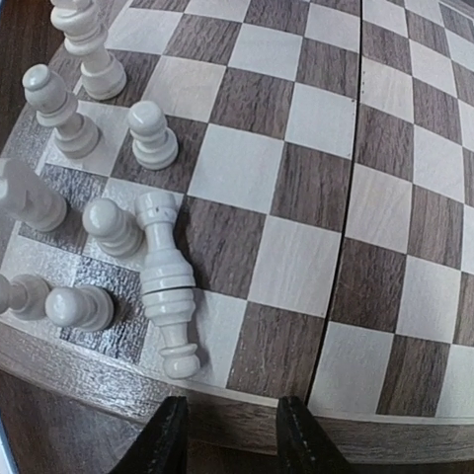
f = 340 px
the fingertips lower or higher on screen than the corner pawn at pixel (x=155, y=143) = Lower.
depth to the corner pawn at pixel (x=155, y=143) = 10.6 cm.
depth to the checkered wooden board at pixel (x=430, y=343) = 10.9 cm.
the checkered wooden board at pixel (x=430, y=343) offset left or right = Right 7.7 cm.
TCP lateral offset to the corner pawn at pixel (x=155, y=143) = Left 2.5 cm.
